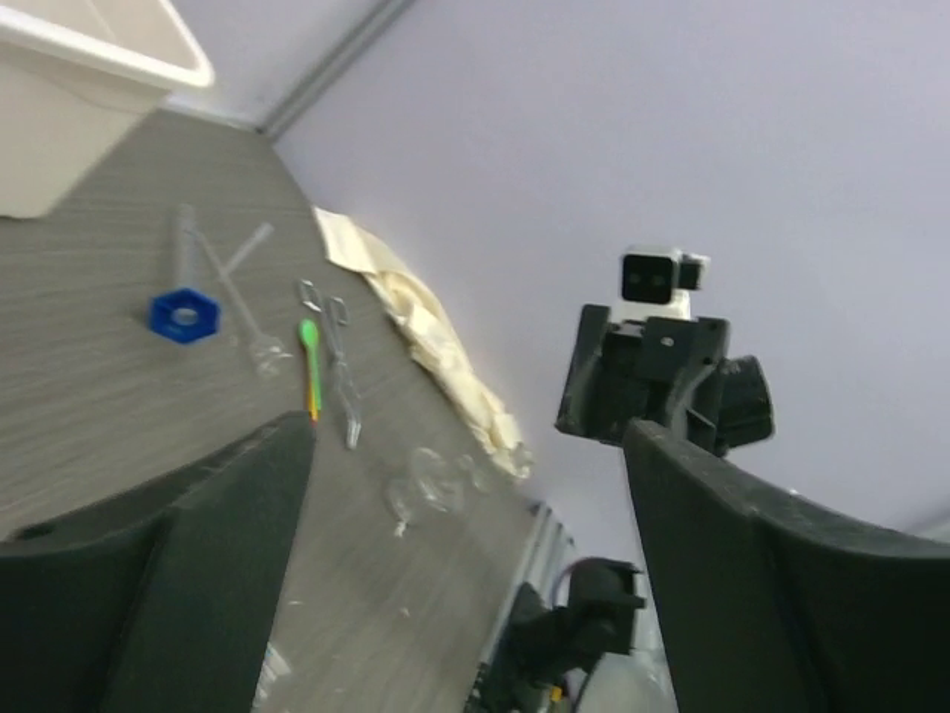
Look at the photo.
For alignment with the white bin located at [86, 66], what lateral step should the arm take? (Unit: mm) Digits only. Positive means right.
-221
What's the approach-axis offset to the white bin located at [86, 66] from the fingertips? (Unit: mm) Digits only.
255
